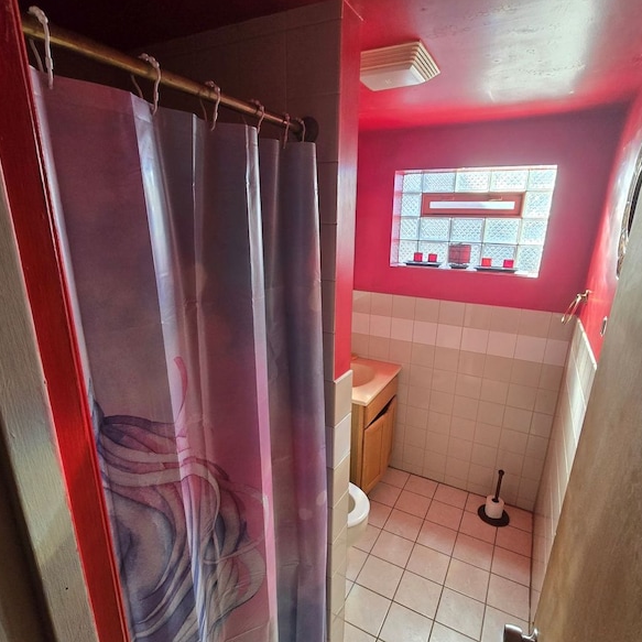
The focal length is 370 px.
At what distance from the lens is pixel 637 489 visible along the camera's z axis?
46 cm

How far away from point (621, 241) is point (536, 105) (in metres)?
0.88

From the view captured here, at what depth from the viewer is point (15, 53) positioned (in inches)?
14.6

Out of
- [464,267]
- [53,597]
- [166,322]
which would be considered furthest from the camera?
[464,267]

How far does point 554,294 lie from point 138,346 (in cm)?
206

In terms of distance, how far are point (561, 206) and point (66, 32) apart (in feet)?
6.89

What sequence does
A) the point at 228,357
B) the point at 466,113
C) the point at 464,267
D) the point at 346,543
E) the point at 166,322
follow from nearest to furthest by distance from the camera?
the point at 166,322 < the point at 228,357 < the point at 346,543 < the point at 466,113 < the point at 464,267

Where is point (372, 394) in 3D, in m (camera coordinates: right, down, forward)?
(0.30, 0.42, 2.10)

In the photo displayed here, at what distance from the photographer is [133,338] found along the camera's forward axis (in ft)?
2.12

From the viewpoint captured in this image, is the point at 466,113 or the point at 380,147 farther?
the point at 380,147

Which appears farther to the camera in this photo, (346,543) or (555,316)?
(555,316)

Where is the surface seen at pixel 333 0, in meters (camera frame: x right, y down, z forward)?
(0.03, -0.78, 0.93)

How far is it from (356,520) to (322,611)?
44cm

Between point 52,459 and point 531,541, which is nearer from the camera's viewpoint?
point 52,459

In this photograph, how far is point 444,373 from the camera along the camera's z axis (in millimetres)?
2316

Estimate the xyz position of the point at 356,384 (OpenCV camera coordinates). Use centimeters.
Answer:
(24, 43, 245)

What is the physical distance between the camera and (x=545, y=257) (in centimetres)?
197

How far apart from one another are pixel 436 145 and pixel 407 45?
1.07 m

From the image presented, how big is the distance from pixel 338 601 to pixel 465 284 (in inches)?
67.5

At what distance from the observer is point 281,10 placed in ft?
3.25

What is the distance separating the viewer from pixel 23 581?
356mm

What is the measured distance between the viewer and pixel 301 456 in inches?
42.2

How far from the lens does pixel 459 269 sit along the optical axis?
221cm
